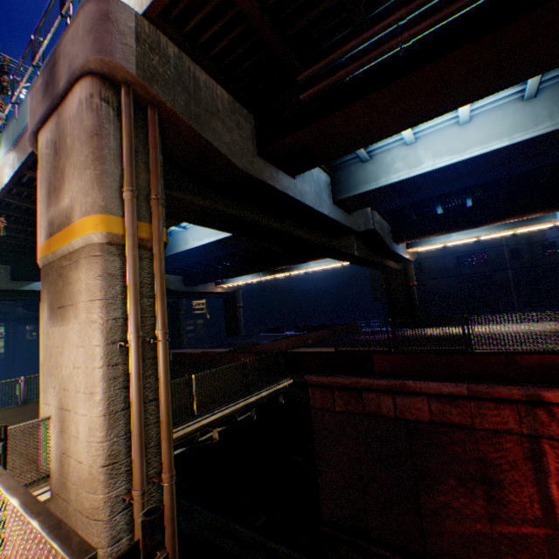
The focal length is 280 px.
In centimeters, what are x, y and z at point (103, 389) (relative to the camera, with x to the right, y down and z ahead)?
(-299, 188, 475)

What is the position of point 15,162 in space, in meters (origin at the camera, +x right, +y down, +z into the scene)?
(-10.24, -4.52, 10.83)

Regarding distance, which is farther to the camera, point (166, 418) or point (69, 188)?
point (69, 188)

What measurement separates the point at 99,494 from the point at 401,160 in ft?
43.1

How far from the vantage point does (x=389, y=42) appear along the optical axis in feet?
19.3

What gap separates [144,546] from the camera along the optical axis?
1060 mm

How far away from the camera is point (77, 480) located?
4.89 m

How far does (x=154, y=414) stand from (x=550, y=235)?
44.5 metres

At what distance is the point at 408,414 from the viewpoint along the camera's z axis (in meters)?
10.1

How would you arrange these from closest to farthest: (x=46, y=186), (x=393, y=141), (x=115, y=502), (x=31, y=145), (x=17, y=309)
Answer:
(x=115, y=502)
(x=46, y=186)
(x=31, y=145)
(x=393, y=141)
(x=17, y=309)

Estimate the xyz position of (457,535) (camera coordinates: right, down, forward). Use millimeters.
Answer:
(5838, 8419, 9180)

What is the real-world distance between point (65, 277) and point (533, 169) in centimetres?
2161

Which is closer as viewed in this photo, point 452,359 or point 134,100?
point 134,100

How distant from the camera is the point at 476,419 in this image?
29.5ft

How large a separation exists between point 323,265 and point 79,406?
91.3 ft

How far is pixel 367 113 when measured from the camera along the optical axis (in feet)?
23.3

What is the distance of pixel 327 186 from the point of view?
12.5 metres

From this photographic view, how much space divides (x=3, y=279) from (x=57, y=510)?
83.1 ft

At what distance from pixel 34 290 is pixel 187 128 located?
26488mm

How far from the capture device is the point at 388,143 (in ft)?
36.5

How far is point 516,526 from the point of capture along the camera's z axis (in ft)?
27.4

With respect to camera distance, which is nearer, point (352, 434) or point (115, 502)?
point (115, 502)

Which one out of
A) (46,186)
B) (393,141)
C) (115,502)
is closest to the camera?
(115,502)
